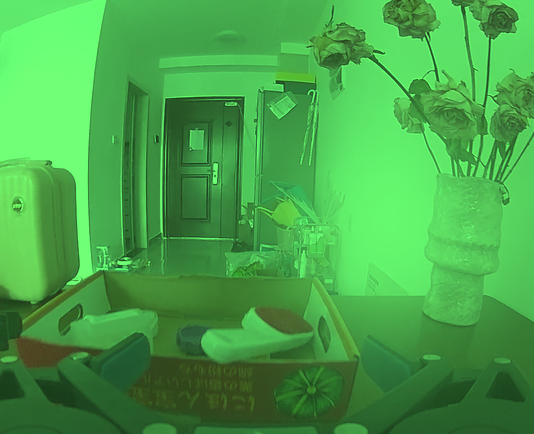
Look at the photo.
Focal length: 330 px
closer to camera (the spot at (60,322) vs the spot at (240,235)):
the spot at (60,322)
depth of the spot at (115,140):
3.040 m
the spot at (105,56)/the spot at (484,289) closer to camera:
the spot at (484,289)
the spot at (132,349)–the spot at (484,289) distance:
0.789 m
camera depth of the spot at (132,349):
0.106 m
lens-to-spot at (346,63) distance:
0.370 m
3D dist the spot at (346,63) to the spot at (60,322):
0.470 m
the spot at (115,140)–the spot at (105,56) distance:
0.896 m
